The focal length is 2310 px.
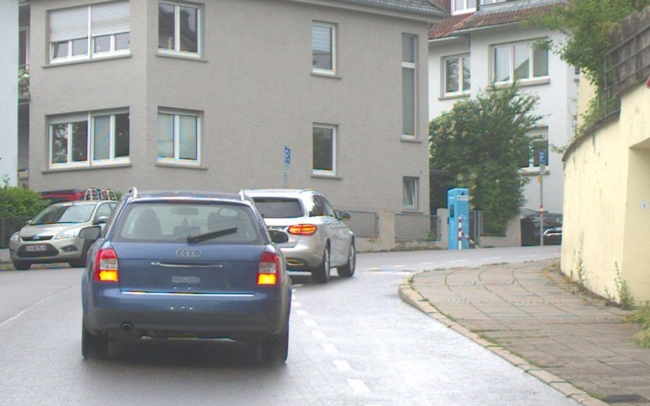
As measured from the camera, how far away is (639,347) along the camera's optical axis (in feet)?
71.7

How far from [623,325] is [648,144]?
14.0ft

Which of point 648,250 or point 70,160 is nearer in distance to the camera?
point 648,250

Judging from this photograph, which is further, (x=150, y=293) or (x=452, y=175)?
(x=452, y=175)

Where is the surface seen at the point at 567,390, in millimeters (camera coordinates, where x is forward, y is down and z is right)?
(17840, 1434, 1860)

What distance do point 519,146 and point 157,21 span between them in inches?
575

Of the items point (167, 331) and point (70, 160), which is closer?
point (167, 331)

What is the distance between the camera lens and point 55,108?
2619 inches

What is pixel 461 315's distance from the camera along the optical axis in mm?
27071

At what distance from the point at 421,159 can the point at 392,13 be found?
4526mm

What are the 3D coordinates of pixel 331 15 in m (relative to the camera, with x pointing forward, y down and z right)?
(68.23, -5.50, 0.18)

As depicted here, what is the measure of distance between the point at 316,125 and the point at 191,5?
5.76 meters

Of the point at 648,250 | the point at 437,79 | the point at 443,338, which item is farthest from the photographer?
the point at 437,79

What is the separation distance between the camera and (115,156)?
2557 inches

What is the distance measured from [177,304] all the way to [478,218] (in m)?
47.3

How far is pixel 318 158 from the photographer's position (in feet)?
222

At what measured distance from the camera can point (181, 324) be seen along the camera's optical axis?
18.1m

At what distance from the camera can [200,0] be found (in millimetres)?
64489

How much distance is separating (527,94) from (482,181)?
3119 mm

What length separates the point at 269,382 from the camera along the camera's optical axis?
17632 mm

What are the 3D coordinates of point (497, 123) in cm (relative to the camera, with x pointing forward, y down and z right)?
(7295, -248, 543)

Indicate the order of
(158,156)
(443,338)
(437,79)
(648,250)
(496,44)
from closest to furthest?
(443,338)
(648,250)
(158,156)
(437,79)
(496,44)

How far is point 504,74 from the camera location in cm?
7987
